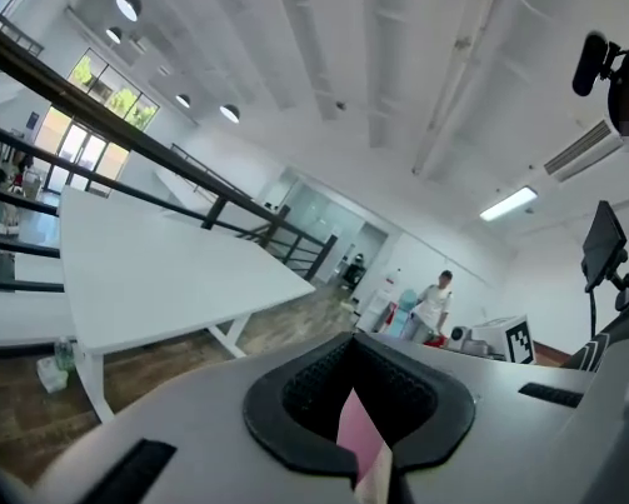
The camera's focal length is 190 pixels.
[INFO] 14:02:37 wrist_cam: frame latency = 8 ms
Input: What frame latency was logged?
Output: 8 ms
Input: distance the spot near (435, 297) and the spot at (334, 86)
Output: That's roughly 15.6 feet.
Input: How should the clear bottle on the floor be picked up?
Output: Grip it gently around its sides and keep it upright, so that it isn't crushed or spilled.
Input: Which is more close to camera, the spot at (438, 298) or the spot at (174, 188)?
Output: The nearer one is the spot at (438, 298).
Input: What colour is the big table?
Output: The big table is white.
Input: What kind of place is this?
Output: It is a bright indoor room with white walls, a high ceiling and a wood-look floor.
